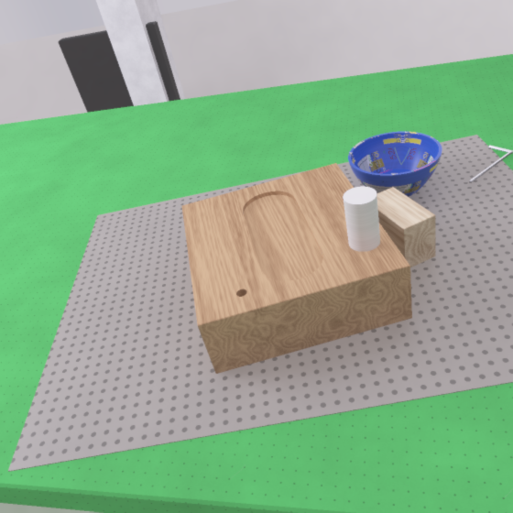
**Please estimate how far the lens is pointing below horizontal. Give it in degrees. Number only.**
36

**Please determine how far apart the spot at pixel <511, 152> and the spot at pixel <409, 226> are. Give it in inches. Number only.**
9

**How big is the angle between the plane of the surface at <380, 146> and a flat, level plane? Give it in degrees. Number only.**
70

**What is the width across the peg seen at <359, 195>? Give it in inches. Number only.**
1

